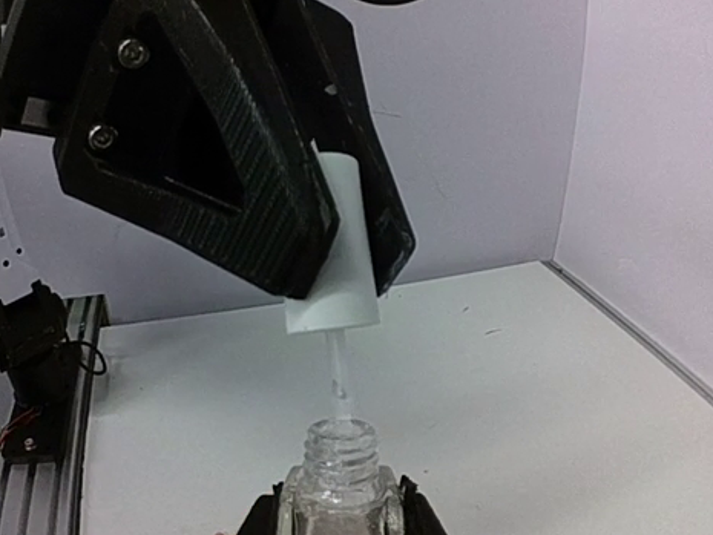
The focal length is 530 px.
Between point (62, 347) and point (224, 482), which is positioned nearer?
point (224, 482)

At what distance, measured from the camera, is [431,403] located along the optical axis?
1.870ft

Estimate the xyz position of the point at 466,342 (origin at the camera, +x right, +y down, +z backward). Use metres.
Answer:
(0.143, 0.098, -0.673)

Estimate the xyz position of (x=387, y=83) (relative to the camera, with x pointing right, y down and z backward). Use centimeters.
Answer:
(4.2, -24.6, -68.0)

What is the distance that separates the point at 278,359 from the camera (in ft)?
2.084

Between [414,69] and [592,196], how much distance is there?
0.361 metres

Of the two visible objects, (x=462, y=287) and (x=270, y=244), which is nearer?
(x=270, y=244)

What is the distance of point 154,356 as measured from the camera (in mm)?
626

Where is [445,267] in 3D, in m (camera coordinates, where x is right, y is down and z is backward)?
(0.145, 0.000, -0.855)

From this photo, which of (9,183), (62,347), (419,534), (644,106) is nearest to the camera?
(419,534)

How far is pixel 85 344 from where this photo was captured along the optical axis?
0.609 m

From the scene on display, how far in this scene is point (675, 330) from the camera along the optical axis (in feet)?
2.147

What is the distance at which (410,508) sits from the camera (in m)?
0.086

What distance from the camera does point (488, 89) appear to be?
73.0 cm

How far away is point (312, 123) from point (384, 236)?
0.100ft

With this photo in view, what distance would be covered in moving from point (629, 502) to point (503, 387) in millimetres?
205

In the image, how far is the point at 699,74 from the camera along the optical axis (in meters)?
0.547

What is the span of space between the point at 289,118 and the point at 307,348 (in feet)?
1.924

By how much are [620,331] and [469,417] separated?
29.3 centimetres

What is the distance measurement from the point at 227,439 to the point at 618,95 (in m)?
0.703

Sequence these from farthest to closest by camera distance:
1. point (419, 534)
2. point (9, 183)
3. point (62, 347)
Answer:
1. point (9, 183)
2. point (62, 347)
3. point (419, 534)

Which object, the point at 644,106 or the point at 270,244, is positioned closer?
the point at 270,244

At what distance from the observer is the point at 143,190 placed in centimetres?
10.0
